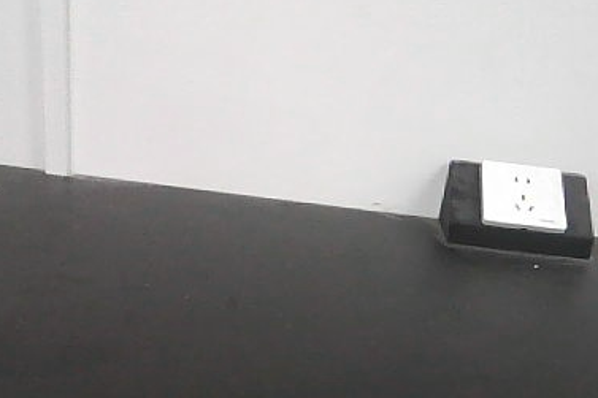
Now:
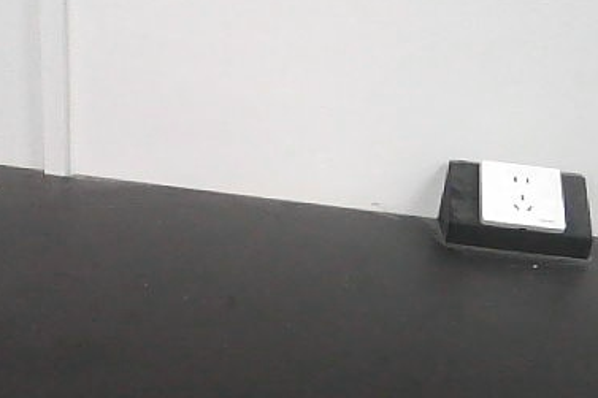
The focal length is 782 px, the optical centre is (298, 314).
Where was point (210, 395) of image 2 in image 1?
[209, 395]
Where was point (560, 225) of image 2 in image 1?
[561, 226]
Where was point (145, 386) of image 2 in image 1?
[144, 385]
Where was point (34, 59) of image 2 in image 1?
[35, 59]
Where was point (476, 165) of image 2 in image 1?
[477, 165]
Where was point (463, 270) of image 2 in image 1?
[464, 270]
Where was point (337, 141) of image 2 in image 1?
[337, 142]
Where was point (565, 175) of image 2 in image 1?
[566, 175]
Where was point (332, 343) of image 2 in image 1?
[332, 343]
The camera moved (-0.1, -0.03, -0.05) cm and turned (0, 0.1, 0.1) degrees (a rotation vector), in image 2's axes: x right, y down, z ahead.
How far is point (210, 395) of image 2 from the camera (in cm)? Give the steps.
Same point in image 1: (209, 395)
Lens distortion: small
With the camera's turn undone = (209, 395) rotated by (0, -0.1, -0.1) degrees = (208, 395)
Disparity in x = 208 - 210 = -2 px, too small to triangulate
Estimated depth: about 47.6 cm
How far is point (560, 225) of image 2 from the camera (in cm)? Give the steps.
Same point in image 1: (561, 226)
Lens distortion: small
With the camera's turn undone = (561, 226) rotated by (0, -0.1, -0.1) degrees = (559, 226)
Disparity in x = 559 - 560 = -1 px, too small to triangulate
Estimated depth: about 78.8 cm
